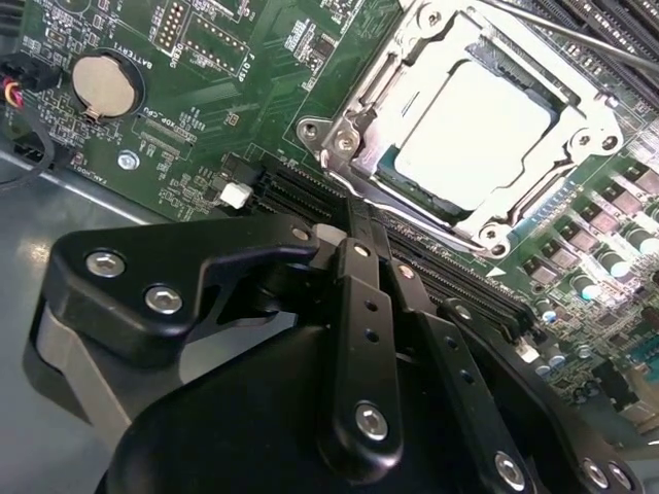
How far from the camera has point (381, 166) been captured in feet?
0.493

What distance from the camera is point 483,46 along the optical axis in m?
0.128

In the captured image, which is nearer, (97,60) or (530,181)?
(97,60)

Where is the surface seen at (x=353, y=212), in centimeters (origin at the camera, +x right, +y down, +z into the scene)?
(0.9, -1.2, 14.6)

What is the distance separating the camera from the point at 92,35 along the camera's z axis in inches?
5.16

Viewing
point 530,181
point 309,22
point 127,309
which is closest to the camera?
point 127,309

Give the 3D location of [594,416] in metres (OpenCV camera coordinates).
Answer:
(0.145, 0.093, 0.219)

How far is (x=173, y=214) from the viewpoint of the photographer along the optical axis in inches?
6.56

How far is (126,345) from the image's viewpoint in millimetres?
66

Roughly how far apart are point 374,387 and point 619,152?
0.142m

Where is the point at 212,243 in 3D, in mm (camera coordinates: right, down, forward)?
(-25, 0, 90)

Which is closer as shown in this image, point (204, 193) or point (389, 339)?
point (389, 339)

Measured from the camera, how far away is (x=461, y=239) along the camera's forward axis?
17.0 centimetres

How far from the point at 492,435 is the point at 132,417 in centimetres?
5.9

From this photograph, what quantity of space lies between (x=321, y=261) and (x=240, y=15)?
0.082 meters

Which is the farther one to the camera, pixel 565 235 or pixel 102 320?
pixel 565 235

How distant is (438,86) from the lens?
0.131 m

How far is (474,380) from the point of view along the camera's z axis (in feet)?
0.276

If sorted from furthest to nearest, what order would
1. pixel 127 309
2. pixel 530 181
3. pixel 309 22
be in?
pixel 530 181 > pixel 309 22 > pixel 127 309

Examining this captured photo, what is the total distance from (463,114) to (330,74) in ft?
0.153

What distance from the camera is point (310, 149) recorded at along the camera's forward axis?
15.0 centimetres

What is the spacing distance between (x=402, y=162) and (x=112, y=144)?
0.107 m

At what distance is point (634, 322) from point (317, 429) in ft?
0.659
